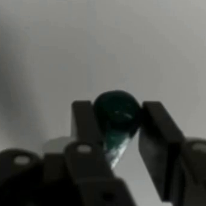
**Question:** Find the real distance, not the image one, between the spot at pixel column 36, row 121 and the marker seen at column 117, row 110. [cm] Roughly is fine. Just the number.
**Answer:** 8

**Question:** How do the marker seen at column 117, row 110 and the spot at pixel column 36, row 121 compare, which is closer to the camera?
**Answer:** marker seen at column 117, row 110

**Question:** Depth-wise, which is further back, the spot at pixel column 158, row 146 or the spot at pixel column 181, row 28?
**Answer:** spot at pixel column 181, row 28

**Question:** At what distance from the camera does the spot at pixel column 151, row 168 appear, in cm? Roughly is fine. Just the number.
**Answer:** 16

